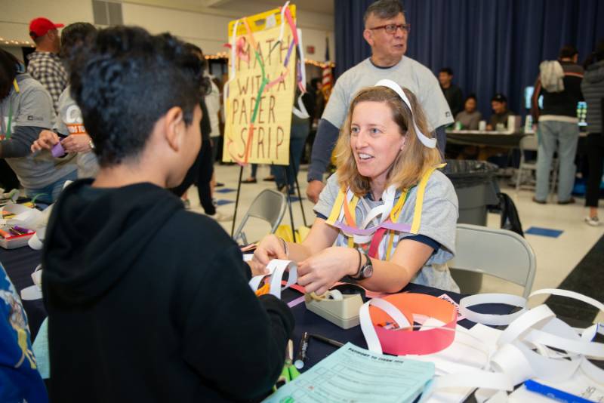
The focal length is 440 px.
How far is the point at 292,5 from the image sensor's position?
260 cm

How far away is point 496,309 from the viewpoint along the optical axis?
3.71ft

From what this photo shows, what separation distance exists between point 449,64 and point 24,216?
304 inches

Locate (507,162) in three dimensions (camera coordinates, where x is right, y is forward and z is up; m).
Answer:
(3.42, 7.24, 0.65)

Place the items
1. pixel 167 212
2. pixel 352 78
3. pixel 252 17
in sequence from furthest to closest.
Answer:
pixel 252 17 → pixel 352 78 → pixel 167 212

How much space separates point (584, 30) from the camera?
648cm

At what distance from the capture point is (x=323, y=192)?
5.63ft

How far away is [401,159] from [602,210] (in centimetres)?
455

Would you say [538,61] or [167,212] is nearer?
[167,212]

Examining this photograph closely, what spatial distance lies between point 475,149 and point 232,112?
5.02 metres

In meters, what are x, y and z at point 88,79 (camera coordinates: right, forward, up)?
(-0.30, 0.61, 0.17)

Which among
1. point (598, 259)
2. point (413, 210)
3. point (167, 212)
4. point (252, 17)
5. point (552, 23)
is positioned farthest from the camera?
point (552, 23)

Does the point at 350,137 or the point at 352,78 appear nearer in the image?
the point at 350,137

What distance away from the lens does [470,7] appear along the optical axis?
7664mm

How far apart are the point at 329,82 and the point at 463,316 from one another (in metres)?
9.22

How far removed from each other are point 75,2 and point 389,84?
8779 mm

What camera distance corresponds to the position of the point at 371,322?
3.22 ft

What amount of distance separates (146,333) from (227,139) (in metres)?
2.55

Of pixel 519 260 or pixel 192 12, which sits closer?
pixel 519 260

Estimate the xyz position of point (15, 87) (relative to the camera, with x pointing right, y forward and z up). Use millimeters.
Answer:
(-1600, 2430, 639)

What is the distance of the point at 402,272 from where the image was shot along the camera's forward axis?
4.13 feet

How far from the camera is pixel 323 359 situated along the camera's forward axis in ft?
2.94

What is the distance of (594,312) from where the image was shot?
98.2 inches
